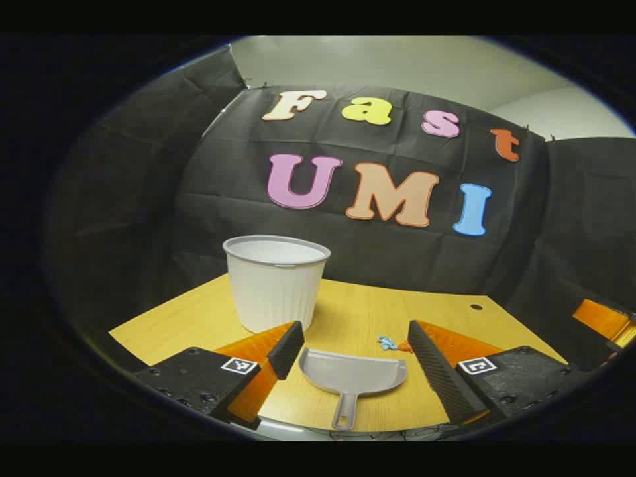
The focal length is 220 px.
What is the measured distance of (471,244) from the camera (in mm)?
635

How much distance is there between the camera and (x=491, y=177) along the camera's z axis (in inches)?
22.59

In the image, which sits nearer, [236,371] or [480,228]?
[236,371]

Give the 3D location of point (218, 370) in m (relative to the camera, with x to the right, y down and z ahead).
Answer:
(-0.045, 0.059, 0.063)

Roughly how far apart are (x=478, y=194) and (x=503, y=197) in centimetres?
12.5

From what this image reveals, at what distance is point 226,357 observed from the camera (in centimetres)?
7.4

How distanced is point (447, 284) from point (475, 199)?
0.391m

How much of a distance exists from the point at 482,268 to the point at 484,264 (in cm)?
2.0

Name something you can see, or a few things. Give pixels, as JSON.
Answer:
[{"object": "desk", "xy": [360, 311]}]

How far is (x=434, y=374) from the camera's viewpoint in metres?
0.068

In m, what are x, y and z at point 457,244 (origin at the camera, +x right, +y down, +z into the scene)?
(0.511, 0.026, 0.650)

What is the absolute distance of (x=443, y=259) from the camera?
666 mm

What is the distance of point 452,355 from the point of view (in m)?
0.069

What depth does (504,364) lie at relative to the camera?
0.138ft

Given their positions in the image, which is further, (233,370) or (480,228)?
(480,228)

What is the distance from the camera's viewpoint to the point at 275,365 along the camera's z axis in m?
0.088
